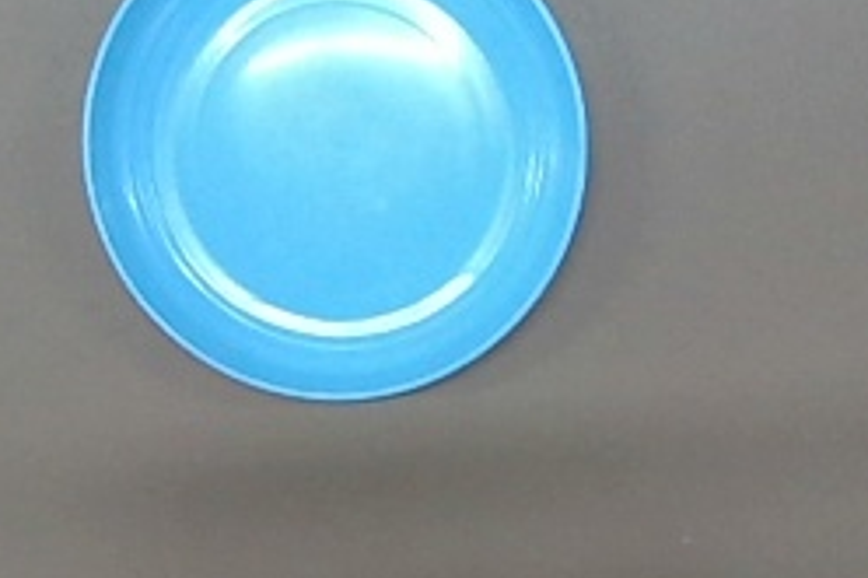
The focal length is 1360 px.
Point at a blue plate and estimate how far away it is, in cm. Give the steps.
Pixel: (334, 131)
Edge pixels: (85, 143), (586, 143)
Size in pixels = 586 − 85 = 501 px
Actual size ≈ 19.6 cm
Depth = focal length × actual size ÷ size in pixels = 1360 × 19.6 ÷ 501 = 53.2 cm
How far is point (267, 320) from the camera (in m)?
0.56
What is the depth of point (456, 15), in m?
0.53
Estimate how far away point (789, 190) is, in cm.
55.3
